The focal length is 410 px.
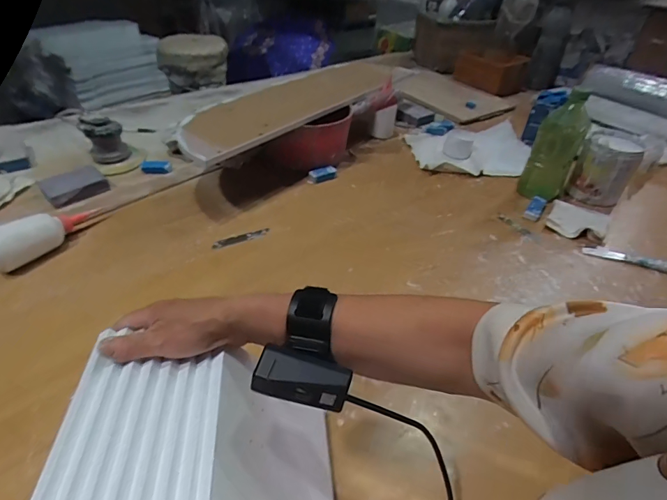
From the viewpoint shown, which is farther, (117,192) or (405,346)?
(117,192)

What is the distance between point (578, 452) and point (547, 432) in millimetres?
19

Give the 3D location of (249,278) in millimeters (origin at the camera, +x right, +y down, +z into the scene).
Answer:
(-129, 44, 623)

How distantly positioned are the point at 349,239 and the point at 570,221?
1.363ft

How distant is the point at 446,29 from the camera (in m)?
1.401

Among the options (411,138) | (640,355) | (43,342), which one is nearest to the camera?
(640,355)

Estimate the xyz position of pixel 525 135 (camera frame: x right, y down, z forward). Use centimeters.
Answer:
(45.3, -27.1, 97.3)

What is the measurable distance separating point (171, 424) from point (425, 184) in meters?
0.700

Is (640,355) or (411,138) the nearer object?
(640,355)

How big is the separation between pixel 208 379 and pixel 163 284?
31.2 centimetres

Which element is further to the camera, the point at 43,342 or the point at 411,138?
the point at 411,138

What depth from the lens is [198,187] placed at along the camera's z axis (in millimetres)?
771

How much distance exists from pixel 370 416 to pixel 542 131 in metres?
0.602

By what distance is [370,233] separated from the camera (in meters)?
0.707

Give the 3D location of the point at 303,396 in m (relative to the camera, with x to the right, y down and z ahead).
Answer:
(-0.022, 0.107, 0.296)

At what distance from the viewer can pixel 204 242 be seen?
66.5cm

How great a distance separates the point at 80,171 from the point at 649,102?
4.681ft

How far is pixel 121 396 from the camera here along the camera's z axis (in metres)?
0.320

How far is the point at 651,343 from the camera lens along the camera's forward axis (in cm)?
20.0

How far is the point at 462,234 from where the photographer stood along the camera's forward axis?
0.737 m

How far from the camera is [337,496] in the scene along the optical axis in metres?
0.390

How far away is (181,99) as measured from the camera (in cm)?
107.6

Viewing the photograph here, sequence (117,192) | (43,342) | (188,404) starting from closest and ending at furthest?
(188,404) → (43,342) → (117,192)
